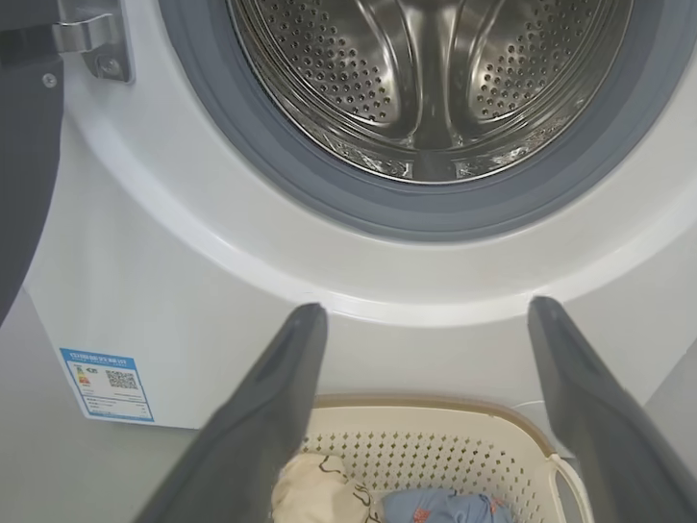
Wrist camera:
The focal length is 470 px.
* **the basket @ 441,446 observed depth:** 475 millimetres.
* **distance between pixel 680,131 and the basket @ 441,446:** 363 millimetres.
* **distance from pixel 238,141 to pixel 647,48:** 283 millimetres.
* **depth at pixel 181,224:** 384 millimetres.
* **camera depth of pixel 223,56:** 317 millimetres.
